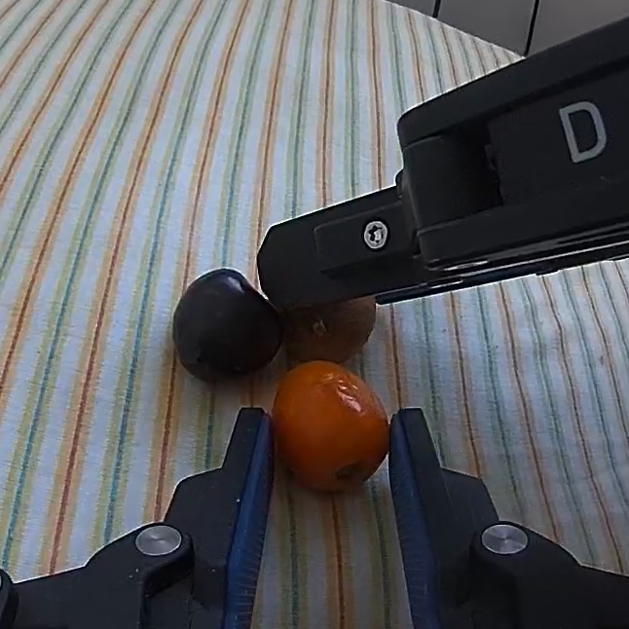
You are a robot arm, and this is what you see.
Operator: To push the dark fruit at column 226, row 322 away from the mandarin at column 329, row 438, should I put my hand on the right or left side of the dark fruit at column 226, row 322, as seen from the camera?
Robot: right
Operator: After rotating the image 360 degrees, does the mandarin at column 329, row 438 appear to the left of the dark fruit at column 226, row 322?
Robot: no
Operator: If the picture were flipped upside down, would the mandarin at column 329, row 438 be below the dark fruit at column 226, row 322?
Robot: no
